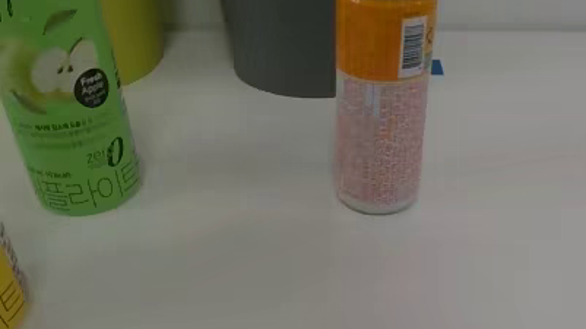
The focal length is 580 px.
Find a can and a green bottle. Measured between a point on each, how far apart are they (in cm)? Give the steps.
Can: at (383, 28), depth ≈ 27.8 cm
Green bottle: at (59, 84), depth ≈ 29.5 cm
Gap in the image plane ≈ 16.9 cm
Depth gap = 29.5 − 27.8 = 1.7 cm
Total distance = √(gap in the image plane² + depth gap²) = √(16.9² + 1.7²) = 17.0 cm
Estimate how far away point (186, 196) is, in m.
0.363
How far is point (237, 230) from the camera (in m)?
0.336
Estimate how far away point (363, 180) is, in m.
0.334
